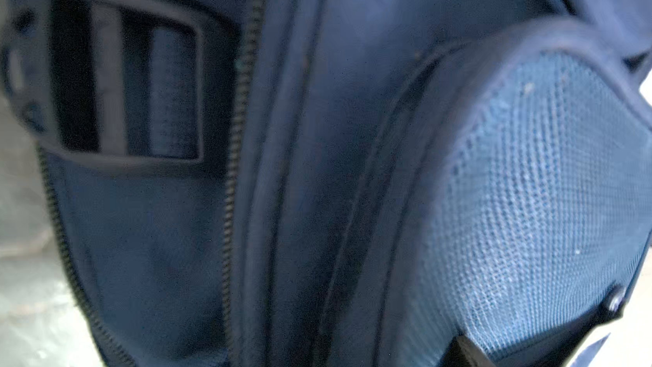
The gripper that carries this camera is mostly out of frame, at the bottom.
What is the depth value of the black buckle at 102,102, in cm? 5.5 cm
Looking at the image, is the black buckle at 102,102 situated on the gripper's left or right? left
